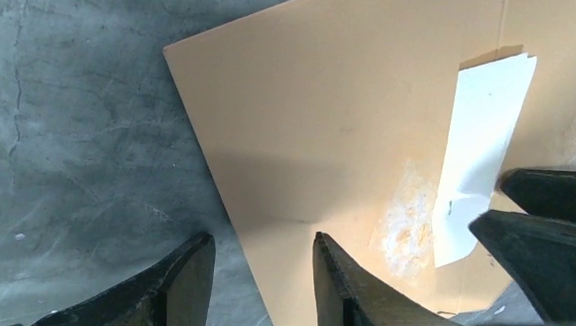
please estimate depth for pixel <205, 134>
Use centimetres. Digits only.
12.6
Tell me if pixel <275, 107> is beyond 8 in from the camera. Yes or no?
no
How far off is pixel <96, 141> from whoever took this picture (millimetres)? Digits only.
113
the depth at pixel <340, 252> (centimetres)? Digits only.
11.9
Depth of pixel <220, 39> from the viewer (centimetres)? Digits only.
11.2
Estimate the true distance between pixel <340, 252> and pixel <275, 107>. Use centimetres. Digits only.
4.7
